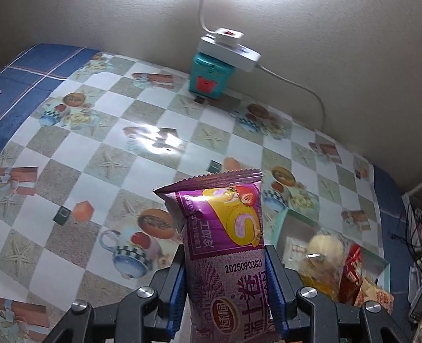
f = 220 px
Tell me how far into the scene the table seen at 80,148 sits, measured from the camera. Looks like 30.3 centimeters.
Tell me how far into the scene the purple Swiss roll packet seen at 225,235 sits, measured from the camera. Looks like 9.7 centimeters.
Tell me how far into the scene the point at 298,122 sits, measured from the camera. Looks like 50.1 centimeters.
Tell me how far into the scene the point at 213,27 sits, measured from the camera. Looks like 38.9 centimeters.
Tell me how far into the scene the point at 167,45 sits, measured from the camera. Looks like 44.0 centimeters.
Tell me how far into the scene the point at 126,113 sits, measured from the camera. Looks like 36.7 centimeters.
